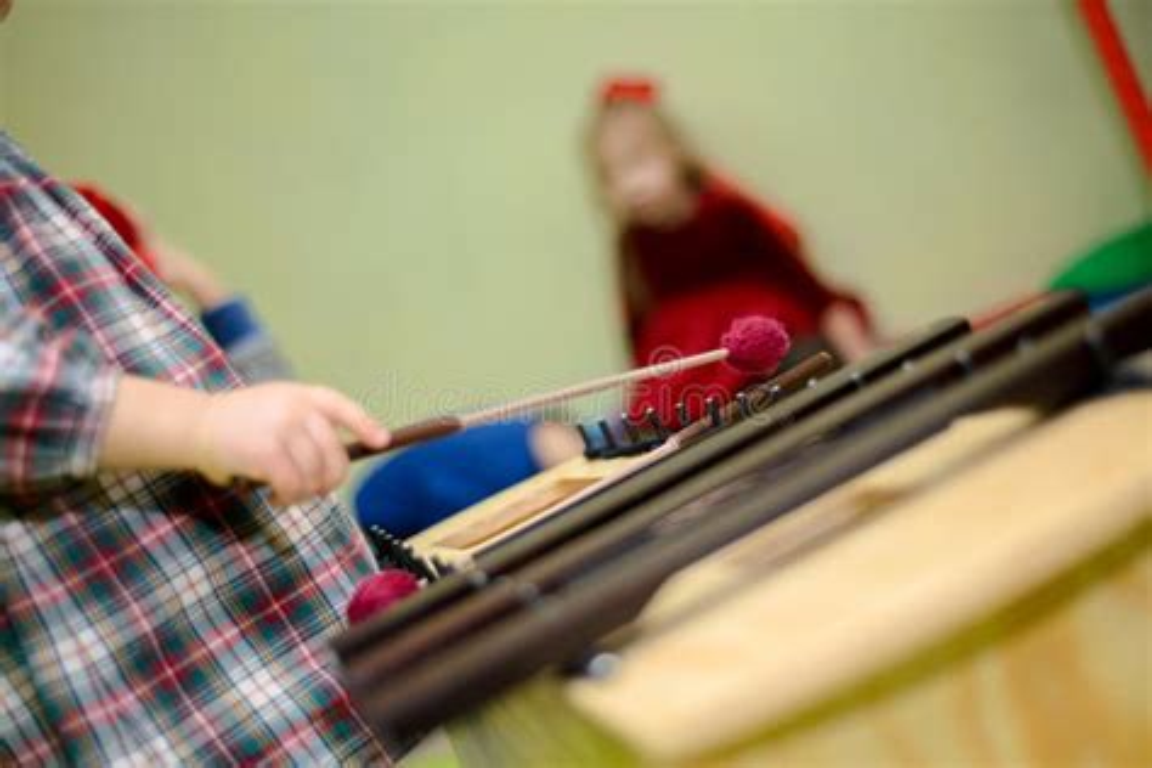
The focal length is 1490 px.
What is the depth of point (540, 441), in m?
1.14
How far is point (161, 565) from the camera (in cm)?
83.0
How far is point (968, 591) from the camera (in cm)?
58.9
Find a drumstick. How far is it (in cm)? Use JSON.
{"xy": [732, 351], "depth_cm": 91.5}
